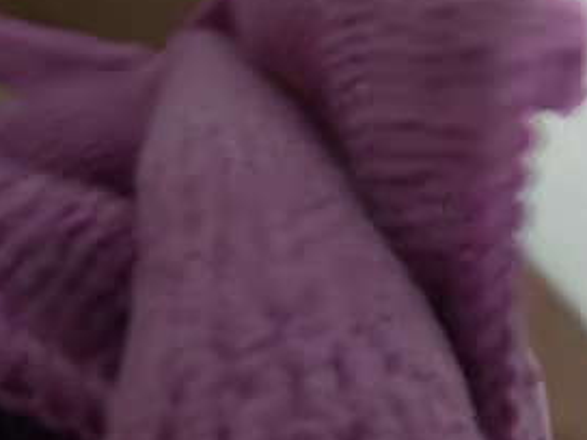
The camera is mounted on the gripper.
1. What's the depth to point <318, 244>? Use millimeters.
75mm
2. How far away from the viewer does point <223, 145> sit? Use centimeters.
8.9cm
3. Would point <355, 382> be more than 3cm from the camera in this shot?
Yes
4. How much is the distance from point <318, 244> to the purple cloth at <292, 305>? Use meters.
0.009m
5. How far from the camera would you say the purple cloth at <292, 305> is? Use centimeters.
6.9cm
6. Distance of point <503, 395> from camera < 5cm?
No
